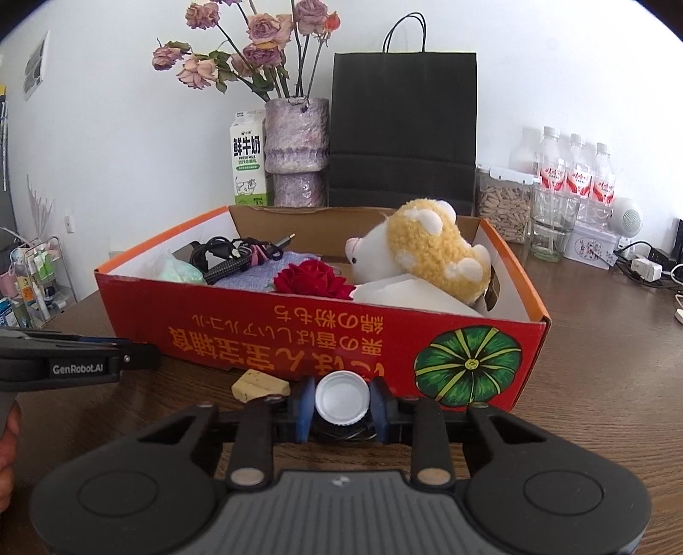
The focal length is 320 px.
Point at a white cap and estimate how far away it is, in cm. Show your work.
Pixel: (342, 394)
Edges: (342, 370), (342, 425)
Span in pixels = 425 - 370 = 55 px
Real span ≈ 2.2 cm
Depth = focal length * real span / span in pixels = 320 * 2.2 / 55 = 12.8 cm
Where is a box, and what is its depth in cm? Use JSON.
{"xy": [285, 336], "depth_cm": 17.9}
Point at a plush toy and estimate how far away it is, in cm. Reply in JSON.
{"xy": [421, 241], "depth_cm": 24.0}
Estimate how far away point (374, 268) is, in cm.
28.6
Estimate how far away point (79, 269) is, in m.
1.17
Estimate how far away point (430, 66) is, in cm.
39.7
